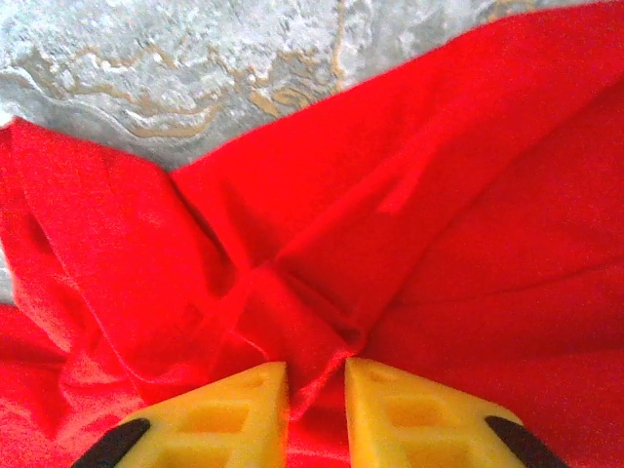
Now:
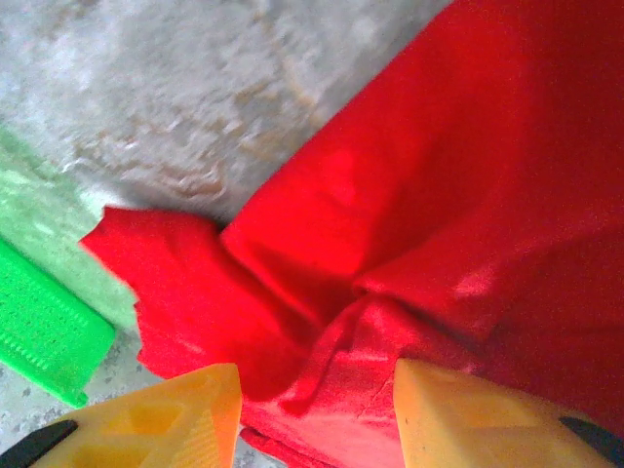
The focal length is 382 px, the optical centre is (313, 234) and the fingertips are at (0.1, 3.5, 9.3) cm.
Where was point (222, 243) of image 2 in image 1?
[177, 184]
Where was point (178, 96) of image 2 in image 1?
[221, 39]
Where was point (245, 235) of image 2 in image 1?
[215, 174]
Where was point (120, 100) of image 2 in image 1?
[150, 26]
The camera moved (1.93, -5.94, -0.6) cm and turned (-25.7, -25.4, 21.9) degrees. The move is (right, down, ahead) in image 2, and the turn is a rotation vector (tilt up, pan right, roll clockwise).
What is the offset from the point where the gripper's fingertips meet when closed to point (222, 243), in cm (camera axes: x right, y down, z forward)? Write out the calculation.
Same point in image 1: (177, 184)
Lens distortion: small
Corrected for the turn = (177, 184) rotated by (25.7, 25.4, -21.9) degrees = (299, 27)
Disparity in y = 27 - 243 = -216 px
Pixels from centre = 27 - 234 = -207 px
Depth = (focal length × move down - pixels from centre × move ahead) / disparity = (382 × (-5.94) - (-207) × (-0.6)) / (-216) = (-2269.08 - 124.2) / (-216) = -2393.28 / (-216) = 11.1 cm
Right of the camera = (x - centre x) × depth / focal length = (222 - 313) × 11.1 / 382 = -2.6 cm
Down from the camera = (y - centre y) × depth / focal length = (243 - 234) × 11.1 / 382 = 0.3 cm
Offset = (right, down, depth) - fingertips = (-2.6, 0.3, 11.1) - (0.1, 3.5, 9.3) = (-2.7, -3.2, 1.8) cm
Is that point where the fingertips would close? no
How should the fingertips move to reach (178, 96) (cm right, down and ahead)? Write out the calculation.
Same point in image 1: (221, 39)
Lens distortion: small
Corrected for the turn = (221, 39) rotated by (25.7, 25.4, -21.9) degrees = (260, -196)
Disparity in y = -196 - 96 = -292 px
Pixels from centre = -196 - 234 = -430 px
Depth = (focal length × move down - pixels from centre × move ahead) / disparity = (382 × (-5.94) - (-430) × (-0.6)) / (-292) = (-2269.08 - 258) / (-292) = -2527.08 / (-292) = 8.7 cm
Right of the camera = (x - centre x) × depth / focal length = (178 - 313) × 8.7 / 382 = -3.1 cm
Down from the camera = (y - centre y) × depth / focal length = (96 - 234) × 8.7 / 382 = -3.1 cm
Offset = (right, down, depth) - fingertips = (-3.1, -3.1, 8.7) - (0.1, 3.5, 9.3) = (-3.2, -6.6, -0.6) cm
Is that point where the fingertips would close? no
